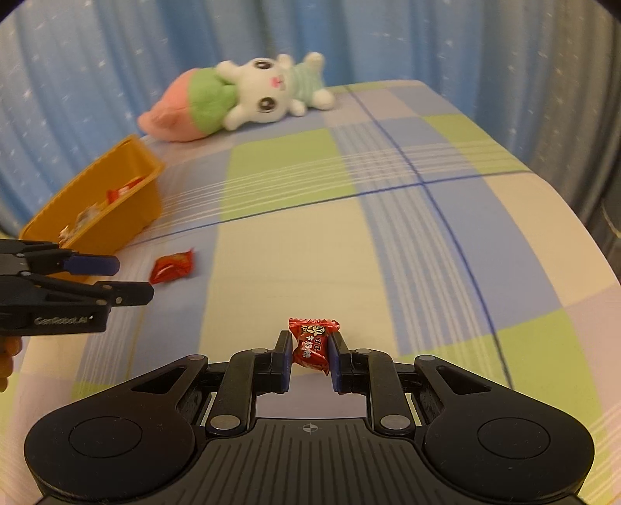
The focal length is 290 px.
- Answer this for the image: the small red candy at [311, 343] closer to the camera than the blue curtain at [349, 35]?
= Yes.
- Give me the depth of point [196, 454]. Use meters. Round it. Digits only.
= 0.05
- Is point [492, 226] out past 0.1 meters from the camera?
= Yes.
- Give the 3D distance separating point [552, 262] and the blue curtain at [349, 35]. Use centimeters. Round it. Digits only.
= 62
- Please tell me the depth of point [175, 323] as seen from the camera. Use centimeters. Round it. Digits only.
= 23
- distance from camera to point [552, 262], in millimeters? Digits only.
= 194
